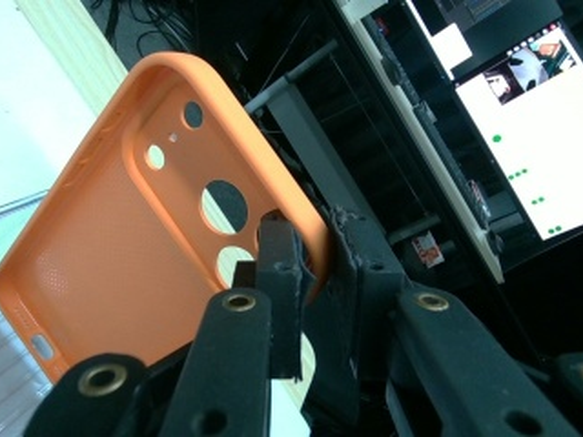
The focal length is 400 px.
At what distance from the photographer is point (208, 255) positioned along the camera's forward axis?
11.5 cm

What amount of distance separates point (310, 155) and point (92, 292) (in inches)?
59.11

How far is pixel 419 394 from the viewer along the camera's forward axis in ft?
0.22

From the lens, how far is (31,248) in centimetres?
15.4

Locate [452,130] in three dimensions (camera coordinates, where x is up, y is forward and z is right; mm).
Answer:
(339, 1529, 617)

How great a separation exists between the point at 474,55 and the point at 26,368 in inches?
57.55

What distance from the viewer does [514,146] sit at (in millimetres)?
1305

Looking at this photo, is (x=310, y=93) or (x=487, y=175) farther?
(x=310, y=93)

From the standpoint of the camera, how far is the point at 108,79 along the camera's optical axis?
35.2 cm

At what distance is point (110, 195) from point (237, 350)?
0.284 feet

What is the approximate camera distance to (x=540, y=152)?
1275 millimetres

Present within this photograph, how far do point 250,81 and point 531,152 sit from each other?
1174 mm

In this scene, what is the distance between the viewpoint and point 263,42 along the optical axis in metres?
1.74

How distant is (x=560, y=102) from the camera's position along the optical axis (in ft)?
4.06

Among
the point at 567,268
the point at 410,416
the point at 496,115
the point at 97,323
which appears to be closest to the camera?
the point at 410,416

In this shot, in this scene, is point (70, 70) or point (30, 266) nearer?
point (30, 266)

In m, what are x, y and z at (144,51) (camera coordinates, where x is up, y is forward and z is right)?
(0.647, 1.507, -0.569)

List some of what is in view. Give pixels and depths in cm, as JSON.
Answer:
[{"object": "matt orange phone case", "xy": [121, 226], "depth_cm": 12.7}]
